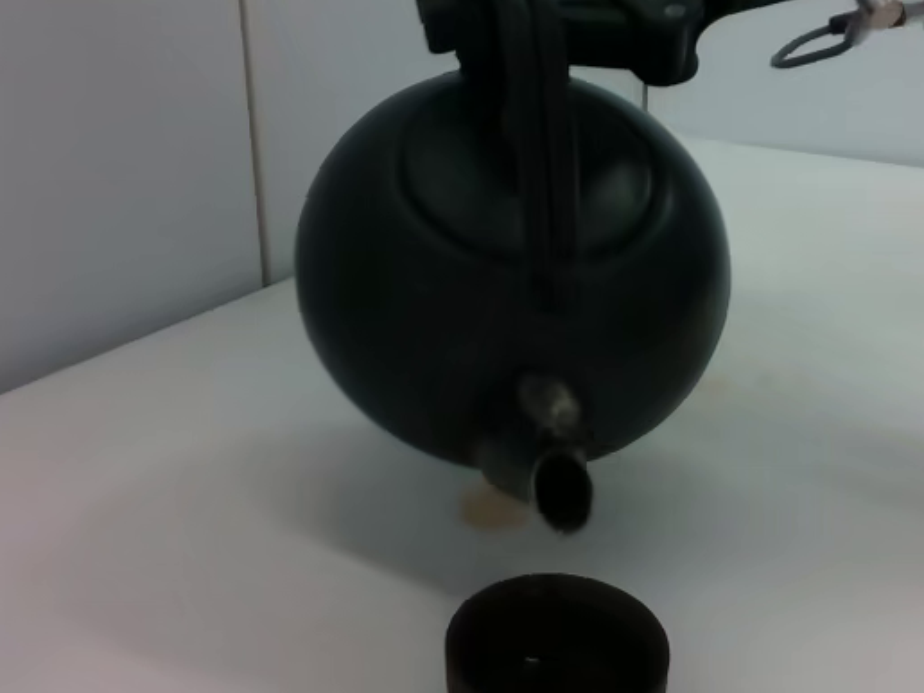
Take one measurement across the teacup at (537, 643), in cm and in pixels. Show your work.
Real size ≈ 5.1 cm
Edge pixels: (445, 643), (668, 643)
Apparent size = 668 − 445 = 223 px
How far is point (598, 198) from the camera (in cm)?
27.0
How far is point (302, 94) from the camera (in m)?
0.54
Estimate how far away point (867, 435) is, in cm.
39.9
